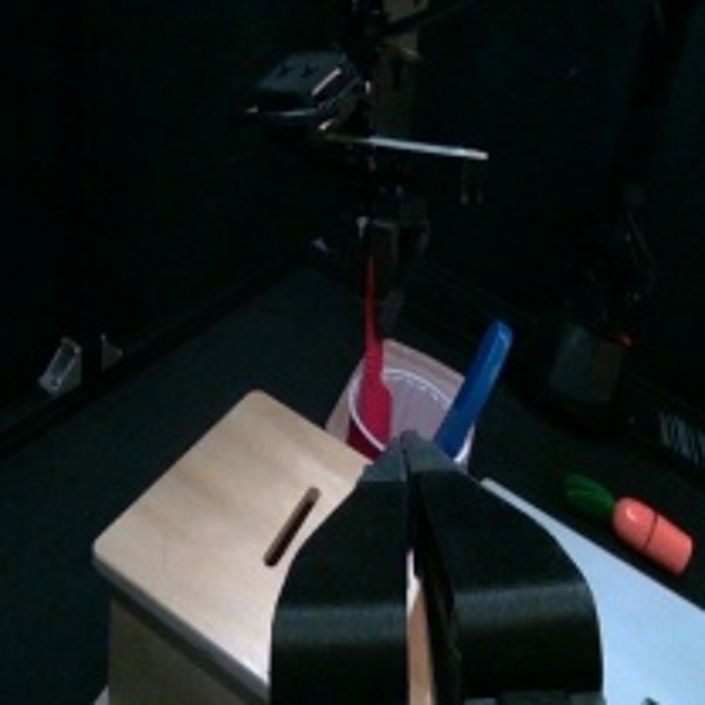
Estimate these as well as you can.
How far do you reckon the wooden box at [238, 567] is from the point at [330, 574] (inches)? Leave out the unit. 7.1
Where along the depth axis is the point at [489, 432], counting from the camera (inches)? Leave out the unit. 26.1
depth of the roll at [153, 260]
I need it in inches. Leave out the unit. no roll visible
